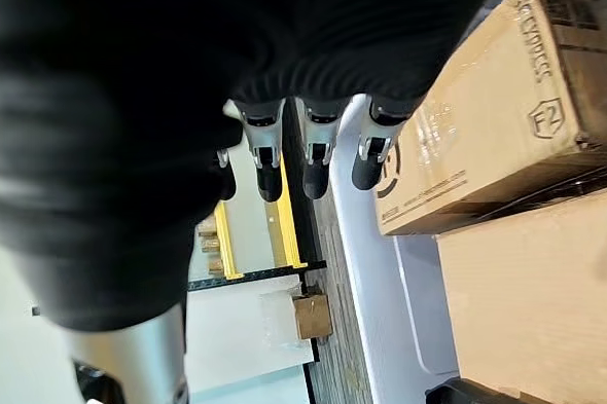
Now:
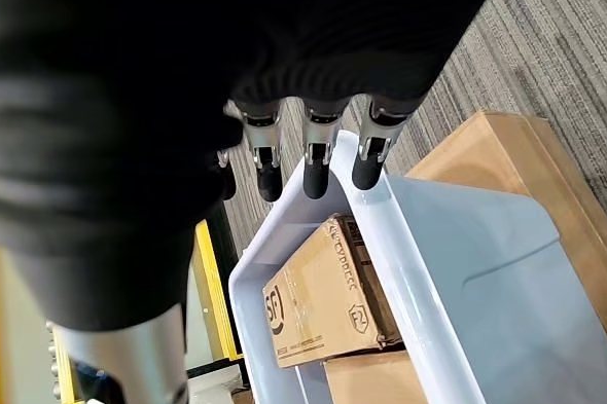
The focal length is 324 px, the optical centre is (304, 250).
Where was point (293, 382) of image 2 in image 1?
[391, 254]
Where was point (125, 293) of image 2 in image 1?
on the gripper
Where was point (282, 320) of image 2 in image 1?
[396, 175]
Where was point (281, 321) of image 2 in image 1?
[394, 177]
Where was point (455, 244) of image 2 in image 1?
out of view
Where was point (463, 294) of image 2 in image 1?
out of view
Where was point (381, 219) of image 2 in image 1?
out of view
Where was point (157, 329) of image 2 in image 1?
on the gripper
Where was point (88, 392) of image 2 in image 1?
on the gripper
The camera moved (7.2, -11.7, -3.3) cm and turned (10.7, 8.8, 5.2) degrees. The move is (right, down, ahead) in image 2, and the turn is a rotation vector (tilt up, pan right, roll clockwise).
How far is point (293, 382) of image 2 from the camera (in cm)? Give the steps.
Same point in image 1: (391, 254)
Lens distortion: small
Corrected for the turn = (391, 254) rotated by (-10.7, -8.8, -5.2) degrees = (343, 309)
Parallax in y = 309 − 382 = -73 px
Pixels from centre = 309 − 250 = 59 px
Depth = (focal length × move down − pixels from centre × move ahead) ÷ parallax = (324 × (-11.7) − 59 × (-3.3)) ÷ (-73) = (-3790.8 − (-194.7)) ÷ (-73) = -3596.1 ÷ (-73) = 49.3 cm
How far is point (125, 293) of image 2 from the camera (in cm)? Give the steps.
Same point in image 1: it moves with the camera, so can't triangulate
Depth by eye ≈ 5.8 cm
